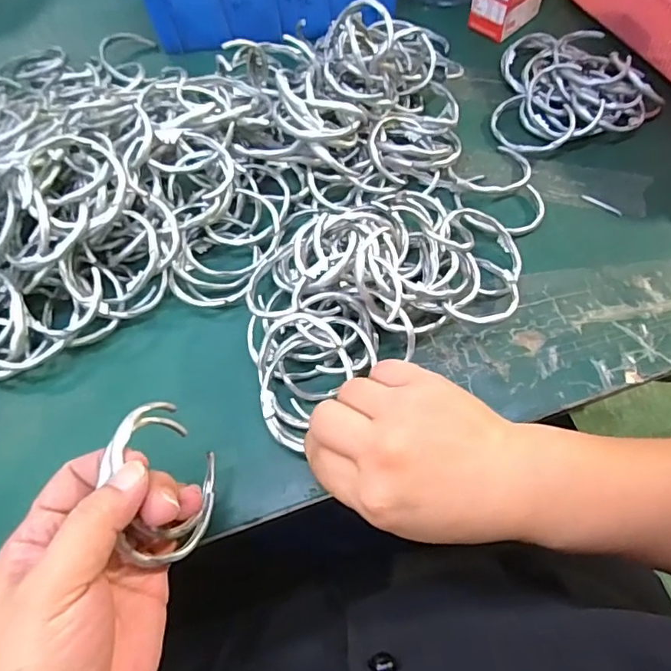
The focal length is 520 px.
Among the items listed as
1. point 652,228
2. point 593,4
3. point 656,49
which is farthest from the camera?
point 593,4

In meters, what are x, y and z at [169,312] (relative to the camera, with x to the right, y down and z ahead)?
(-0.112, -0.017, 0.364)

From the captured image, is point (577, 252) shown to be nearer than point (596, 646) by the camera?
No

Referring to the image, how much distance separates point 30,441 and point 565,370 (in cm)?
33.0

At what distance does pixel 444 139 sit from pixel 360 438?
0.278m

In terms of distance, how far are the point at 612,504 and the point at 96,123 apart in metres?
0.394

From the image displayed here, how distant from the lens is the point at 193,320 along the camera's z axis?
1.182 feet

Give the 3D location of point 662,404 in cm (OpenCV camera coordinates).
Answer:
(67.4, 14.0, 105.4)

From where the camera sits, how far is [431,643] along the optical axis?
229 millimetres

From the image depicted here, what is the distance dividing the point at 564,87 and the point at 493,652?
1.341 ft

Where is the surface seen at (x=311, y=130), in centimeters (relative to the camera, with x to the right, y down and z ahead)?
(-1.6, -14.1, 35.0)

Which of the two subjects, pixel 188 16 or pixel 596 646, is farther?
pixel 188 16

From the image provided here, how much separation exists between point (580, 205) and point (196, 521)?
0.338 m

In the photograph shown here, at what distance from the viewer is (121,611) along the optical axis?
0.789ft

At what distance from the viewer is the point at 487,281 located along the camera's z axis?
1.197ft

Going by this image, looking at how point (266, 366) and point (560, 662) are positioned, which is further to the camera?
point (266, 366)

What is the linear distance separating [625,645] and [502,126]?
373mm

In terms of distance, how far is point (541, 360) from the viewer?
33.8 cm

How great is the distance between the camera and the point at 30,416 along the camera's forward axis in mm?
334

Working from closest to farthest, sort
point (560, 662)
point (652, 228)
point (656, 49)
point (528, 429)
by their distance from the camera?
point (560, 662), point (528, 429), point (652, 228), point (656, 49)

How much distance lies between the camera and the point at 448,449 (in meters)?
0.242

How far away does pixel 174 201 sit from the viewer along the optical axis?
37.0 centimetres

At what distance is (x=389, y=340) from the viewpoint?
0.347 meters
